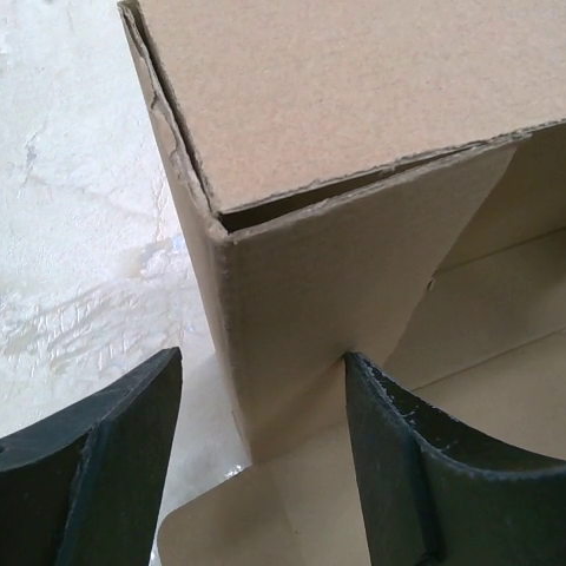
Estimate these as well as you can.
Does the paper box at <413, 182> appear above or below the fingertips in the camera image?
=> The paper box at <413, 182> appears above the fingertips in the camera image.
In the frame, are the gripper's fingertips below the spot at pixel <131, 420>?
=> No.
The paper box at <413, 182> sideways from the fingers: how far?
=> I'd say 31 millimeters to the right.
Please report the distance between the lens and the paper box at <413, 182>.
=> Maybe 84 millimeters.
